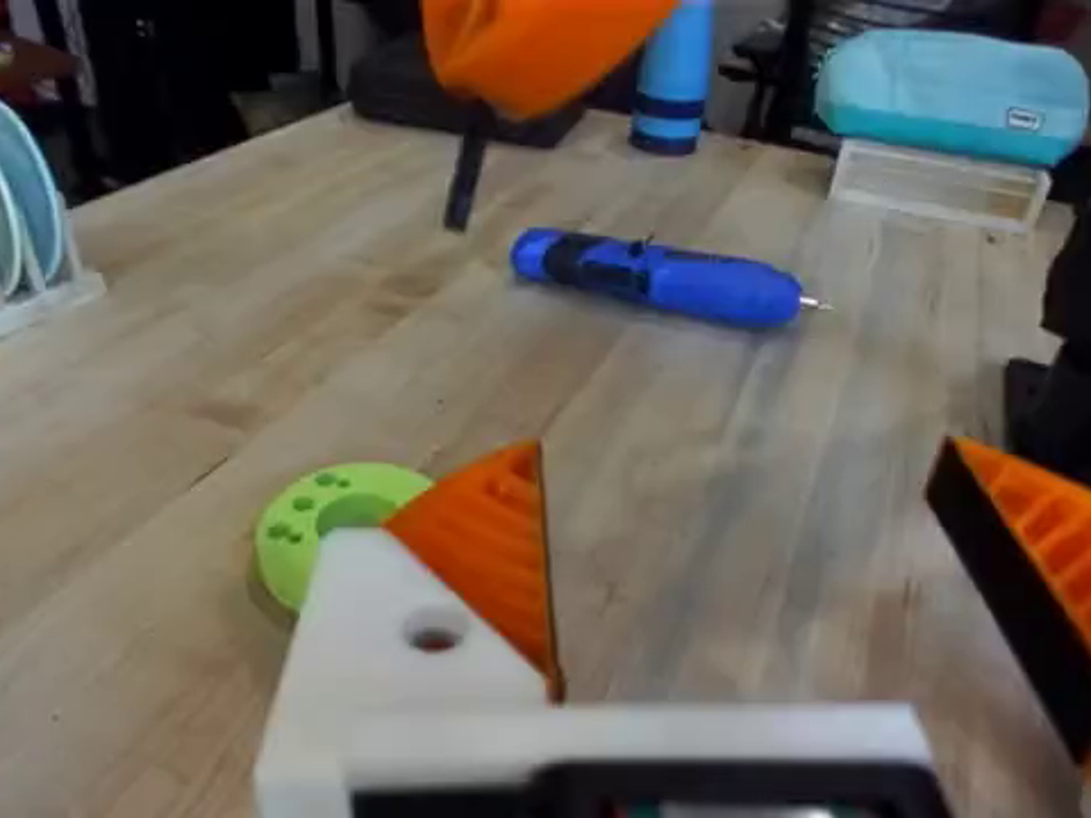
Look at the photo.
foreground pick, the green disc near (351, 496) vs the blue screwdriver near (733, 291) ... the green disc
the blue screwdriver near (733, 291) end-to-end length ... 9.4 in
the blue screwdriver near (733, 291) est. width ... 1.7 in
